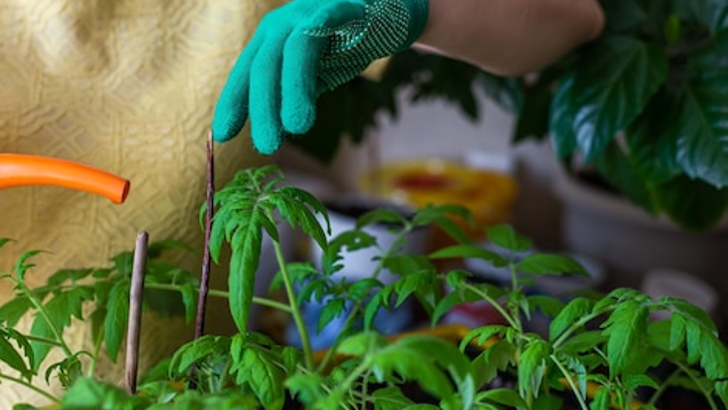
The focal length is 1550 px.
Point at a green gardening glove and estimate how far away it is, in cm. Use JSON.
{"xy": [317, 51], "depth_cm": 109.3}
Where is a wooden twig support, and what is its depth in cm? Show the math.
Location: (206, 243)
Opposite edges: (200, 338), (210, 132)
Size in the image = sqrt((210 - 200)**2 + (338 - 132)**2) = 206 px
Real size ~ 14.4 cm
Depth = focal length * real size / size in the image = 1550 * 14.4 / 206 = 108.3 cm
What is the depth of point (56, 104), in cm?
132.6
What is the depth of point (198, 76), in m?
1.356
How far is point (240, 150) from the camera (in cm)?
135.0
